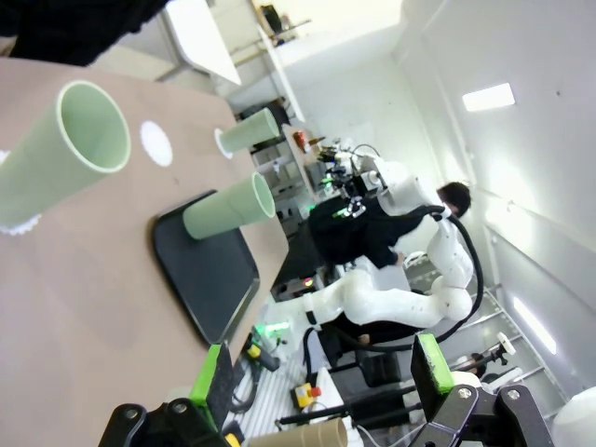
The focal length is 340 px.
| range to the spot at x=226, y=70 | 147 cm |
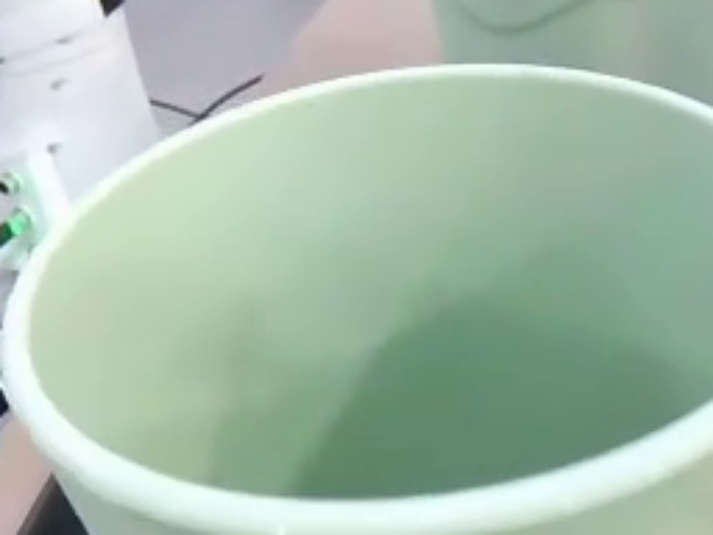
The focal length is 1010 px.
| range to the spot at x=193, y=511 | 7 cm |
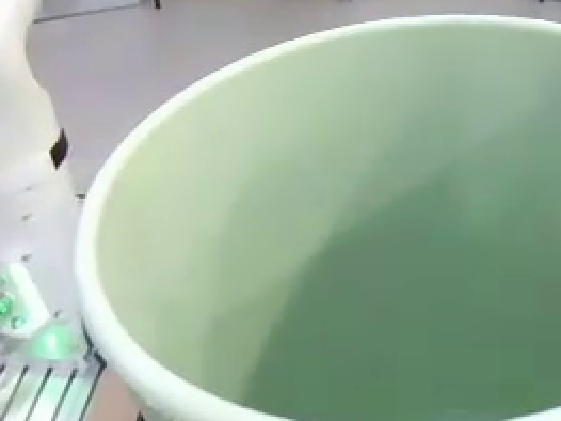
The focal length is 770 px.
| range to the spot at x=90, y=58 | 350 cm |
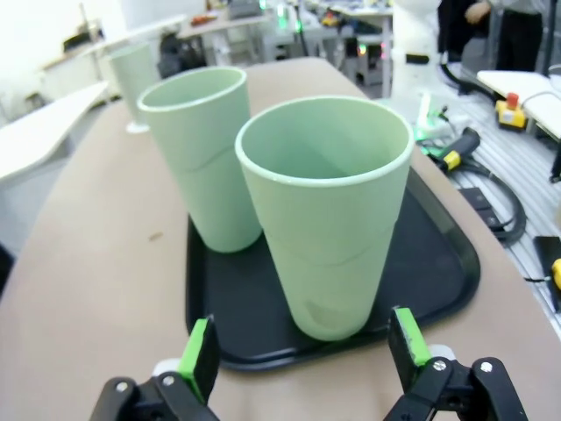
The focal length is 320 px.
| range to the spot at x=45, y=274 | 31 cm |
